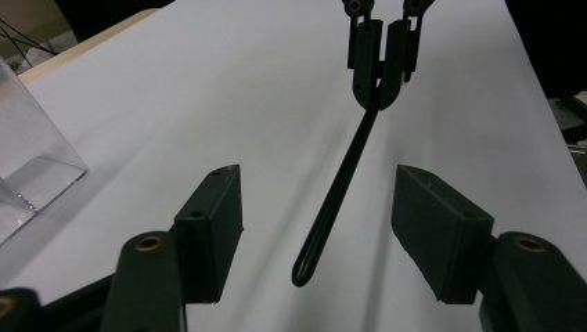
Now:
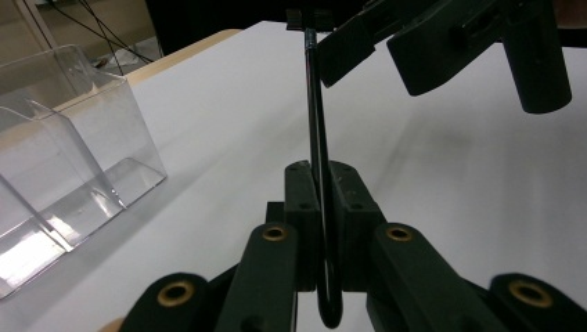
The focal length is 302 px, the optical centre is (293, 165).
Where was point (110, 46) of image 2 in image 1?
[15, 45]
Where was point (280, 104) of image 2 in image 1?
[209, 78]
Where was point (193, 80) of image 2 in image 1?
[110, 66]
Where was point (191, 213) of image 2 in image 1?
[120, 204]
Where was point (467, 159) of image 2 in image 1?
[399, 105]
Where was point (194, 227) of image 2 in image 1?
[124, 217]
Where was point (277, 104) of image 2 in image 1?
[206, 78]
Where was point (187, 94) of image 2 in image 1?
[104, 81]
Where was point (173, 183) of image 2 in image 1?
[96, 175]
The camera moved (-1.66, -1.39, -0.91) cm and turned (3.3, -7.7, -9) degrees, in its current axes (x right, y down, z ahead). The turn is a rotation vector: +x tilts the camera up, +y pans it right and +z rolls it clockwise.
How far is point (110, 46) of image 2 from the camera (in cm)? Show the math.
Match in image 1: (15, 45)
Lens distortion: small
With the camera's turn undone = (15, 45) rotated by (-3.3, 7.7, 9) degrees = (104, 41)
Disparity in x = 104 − 110 = -6 px, too small to triangulate
Estimated depth ≈ 144.4 cm
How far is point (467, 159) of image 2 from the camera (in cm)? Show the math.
Match in image 1: (399, 105)
Lens distortion: small
With the camera's turn undone = (399, 105) rotated by (-3.3, 7.7, 9) degrees = (453, 141)
Disparity in y = 141 − 159 = -18 px
Pixels from centre = 141 − 165 = -24 px
Depth = (focal length × move down − pixels from centre × move ahead) ÷ disparity = (302 × (-1.39) − (-24) × (-0.91)) ÷ (-18) = (-419.78 − 21.84) ÷ (-18) = -441.62 ÷ (-18) = 24.5 cm
